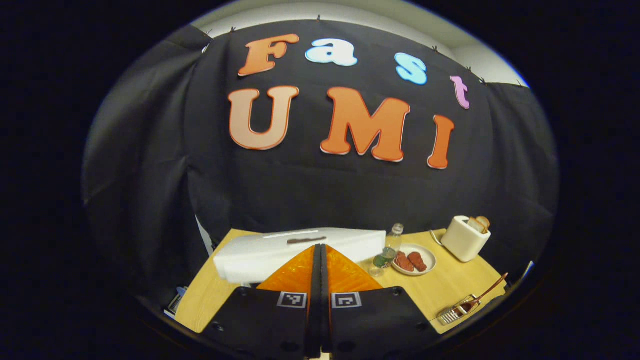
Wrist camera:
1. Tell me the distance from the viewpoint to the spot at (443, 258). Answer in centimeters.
44.5 cm
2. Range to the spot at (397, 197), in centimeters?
68.1 cm
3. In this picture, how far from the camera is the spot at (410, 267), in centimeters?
41.8 cm
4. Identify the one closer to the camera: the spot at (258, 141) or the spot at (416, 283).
the spot at (416, 283)
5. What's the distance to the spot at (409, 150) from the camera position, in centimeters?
61.8 cm
